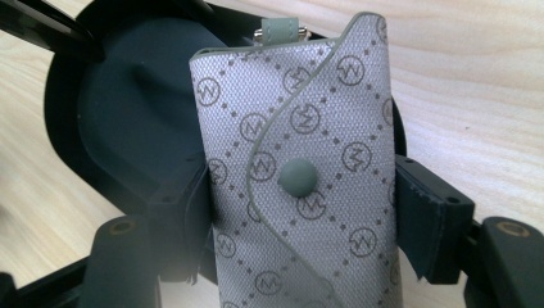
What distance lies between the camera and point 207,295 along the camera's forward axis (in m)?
0.187

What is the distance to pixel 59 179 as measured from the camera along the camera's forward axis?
0.849 feet

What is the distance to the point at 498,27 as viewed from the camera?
14.5cm

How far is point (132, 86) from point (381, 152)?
8.89 inches

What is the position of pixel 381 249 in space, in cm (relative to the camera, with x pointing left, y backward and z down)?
(-3.2, -8.0, 2.7)

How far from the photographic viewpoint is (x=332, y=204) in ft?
0.255

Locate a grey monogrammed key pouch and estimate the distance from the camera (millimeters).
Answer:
(302,180), 75 millimeters

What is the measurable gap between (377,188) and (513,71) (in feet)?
0.405

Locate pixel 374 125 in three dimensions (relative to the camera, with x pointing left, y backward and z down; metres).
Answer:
(-0.028, -0.075, -0.008)

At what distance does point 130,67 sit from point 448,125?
24.4cm

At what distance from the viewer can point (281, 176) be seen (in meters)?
0.077

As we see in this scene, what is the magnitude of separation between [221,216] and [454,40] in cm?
15.7

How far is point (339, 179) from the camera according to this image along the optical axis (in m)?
0.077

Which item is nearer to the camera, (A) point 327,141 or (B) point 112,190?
(A) point 327,141

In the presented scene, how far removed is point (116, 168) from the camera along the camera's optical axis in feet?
0.765

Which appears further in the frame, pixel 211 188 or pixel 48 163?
pixel 48 163

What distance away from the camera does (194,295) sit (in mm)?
190
